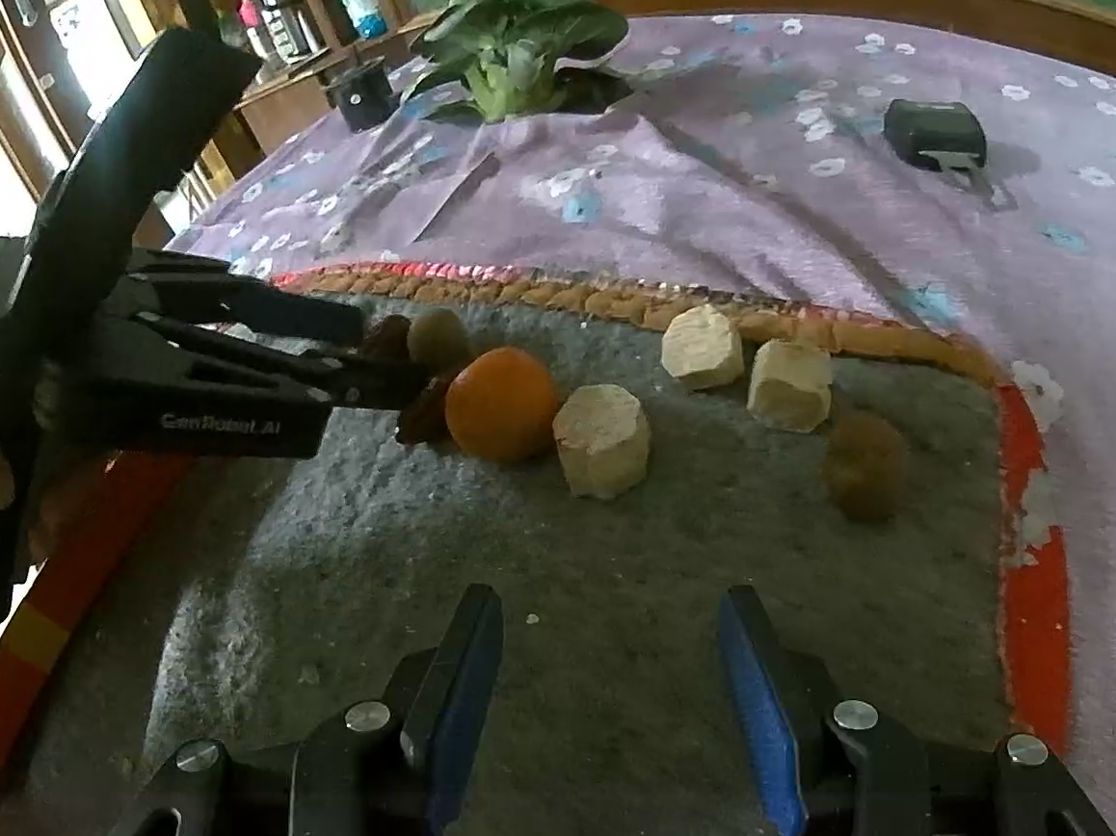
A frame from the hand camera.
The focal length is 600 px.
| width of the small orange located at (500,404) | 33 mm |
